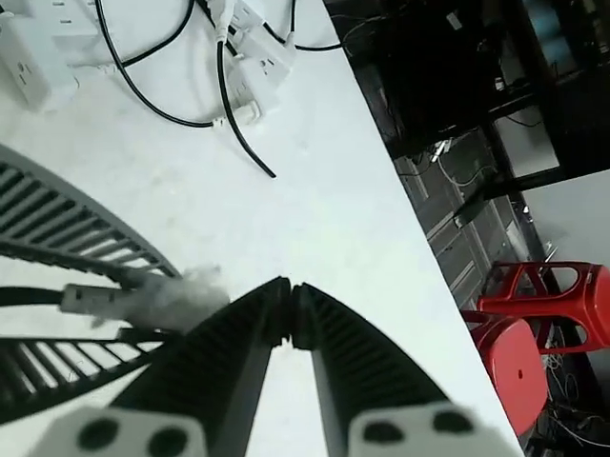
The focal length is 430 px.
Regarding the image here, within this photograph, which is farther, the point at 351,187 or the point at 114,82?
the point at 351,187

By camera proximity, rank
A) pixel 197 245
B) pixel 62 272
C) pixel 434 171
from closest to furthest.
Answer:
pixel 62 272, pixel 197 245, pixel 434 171

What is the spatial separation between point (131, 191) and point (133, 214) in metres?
0.017

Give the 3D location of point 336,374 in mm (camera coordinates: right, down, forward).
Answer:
(8, 33, 94)

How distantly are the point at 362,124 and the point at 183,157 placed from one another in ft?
0.738

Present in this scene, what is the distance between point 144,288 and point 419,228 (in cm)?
43.0

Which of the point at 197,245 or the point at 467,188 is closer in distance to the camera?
the point at 197,245

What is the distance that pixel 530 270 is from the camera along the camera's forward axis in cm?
202.0

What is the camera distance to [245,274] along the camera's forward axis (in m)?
0.355

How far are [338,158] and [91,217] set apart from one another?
355 mm

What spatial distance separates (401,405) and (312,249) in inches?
12.68

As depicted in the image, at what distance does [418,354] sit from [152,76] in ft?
1.239

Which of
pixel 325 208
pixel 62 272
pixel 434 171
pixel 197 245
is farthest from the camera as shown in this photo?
pixel 434 171

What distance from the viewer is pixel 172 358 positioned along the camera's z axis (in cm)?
9.4

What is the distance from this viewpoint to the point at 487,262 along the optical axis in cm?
196.7

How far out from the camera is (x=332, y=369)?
0.313 ft

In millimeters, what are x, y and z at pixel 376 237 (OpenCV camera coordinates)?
(83, 17, 465)

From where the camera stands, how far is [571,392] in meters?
2.165

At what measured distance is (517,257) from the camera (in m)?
2.131

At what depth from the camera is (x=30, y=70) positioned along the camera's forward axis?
0.931 feet

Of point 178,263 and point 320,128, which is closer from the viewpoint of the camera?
point 178,263

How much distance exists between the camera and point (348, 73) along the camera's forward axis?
48.7 centimetres

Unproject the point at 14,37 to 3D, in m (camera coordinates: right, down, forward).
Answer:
(-0.186, -0.121, 0.281)
